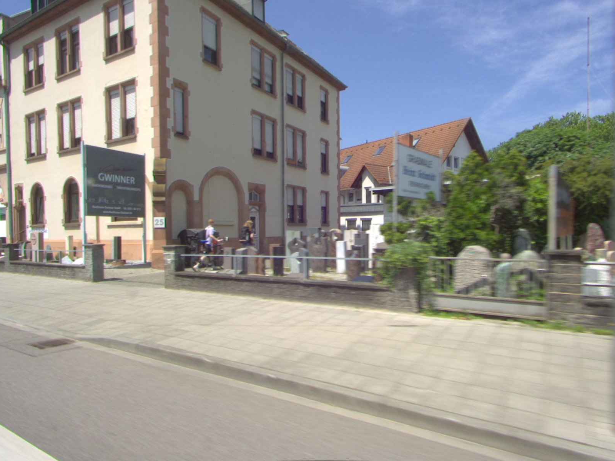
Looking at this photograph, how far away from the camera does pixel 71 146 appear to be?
1787 cm

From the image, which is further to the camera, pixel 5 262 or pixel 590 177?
pixel 5 262

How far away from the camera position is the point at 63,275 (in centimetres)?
1240

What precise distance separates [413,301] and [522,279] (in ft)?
5.38

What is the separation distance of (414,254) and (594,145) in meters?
11.4

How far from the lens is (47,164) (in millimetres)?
19067

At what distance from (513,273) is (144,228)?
12830mm

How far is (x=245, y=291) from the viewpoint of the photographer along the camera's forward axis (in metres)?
8.06

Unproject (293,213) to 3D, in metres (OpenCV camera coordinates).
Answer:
(-0.78, -0.96, 22.39)

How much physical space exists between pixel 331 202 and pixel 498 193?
17999 mm

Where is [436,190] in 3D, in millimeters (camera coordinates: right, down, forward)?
(2957, -879, 8520)

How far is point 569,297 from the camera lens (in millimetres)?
4874

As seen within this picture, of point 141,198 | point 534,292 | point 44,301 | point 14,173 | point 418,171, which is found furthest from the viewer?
point 14,173

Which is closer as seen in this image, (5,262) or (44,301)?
(44,301)

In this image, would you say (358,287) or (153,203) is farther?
(153,203)

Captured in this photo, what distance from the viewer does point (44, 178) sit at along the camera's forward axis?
19.3 meters

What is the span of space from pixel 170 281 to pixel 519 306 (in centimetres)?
766

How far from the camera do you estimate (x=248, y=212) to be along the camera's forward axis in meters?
18.7

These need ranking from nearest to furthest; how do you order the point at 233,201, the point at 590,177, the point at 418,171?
1. the point at 418,171
2. the point at 590,177
3. the point at 233,201

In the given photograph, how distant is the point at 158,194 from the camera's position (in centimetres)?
1410

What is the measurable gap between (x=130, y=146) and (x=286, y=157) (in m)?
8.47

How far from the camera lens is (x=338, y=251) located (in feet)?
35.6

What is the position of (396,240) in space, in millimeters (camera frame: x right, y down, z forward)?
(1642, 178, 6910)
